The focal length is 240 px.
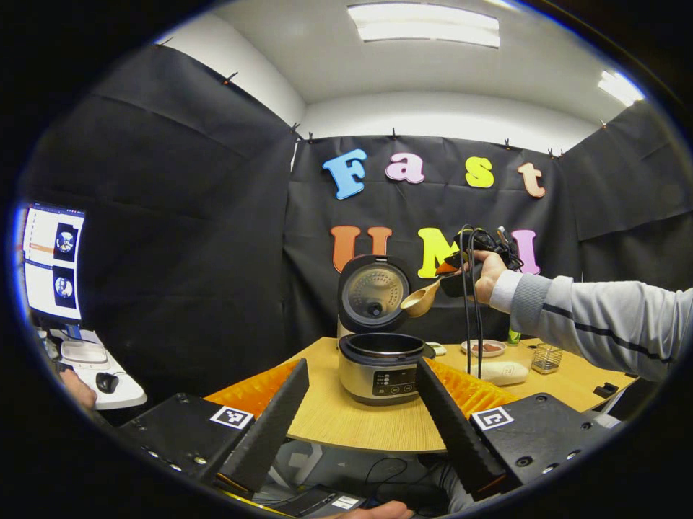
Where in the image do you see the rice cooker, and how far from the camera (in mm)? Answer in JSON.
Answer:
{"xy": [380, 367], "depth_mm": 436}

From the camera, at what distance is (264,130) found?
105.5 centimetres

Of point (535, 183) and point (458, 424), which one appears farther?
point (535, 183)

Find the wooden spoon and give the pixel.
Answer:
[419, 300]

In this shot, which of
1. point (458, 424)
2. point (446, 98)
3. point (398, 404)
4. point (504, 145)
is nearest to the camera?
point (458, 424)

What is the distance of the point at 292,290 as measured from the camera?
1.27 m

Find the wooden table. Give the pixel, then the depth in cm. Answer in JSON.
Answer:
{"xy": [358, 425], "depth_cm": 36.4}

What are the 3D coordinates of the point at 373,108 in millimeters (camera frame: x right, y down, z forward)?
(216, -1700, 1799)

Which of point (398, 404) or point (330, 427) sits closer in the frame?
point (330, 427)

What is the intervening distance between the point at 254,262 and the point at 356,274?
0.67 meters

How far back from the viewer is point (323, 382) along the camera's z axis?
0.59m

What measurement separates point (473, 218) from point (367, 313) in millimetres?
953

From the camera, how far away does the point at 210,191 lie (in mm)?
843

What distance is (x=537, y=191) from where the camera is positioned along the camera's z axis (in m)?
1.06

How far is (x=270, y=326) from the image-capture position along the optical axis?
3.803 ft

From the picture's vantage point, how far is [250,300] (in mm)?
1068

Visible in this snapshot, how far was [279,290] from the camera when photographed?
124.0 centimetres

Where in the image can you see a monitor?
(53, 263)

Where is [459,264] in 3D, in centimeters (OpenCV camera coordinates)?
(24.5, 1.3, 45.7)

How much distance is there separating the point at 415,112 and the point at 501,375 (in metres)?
2.31

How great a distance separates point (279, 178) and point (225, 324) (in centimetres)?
94.3
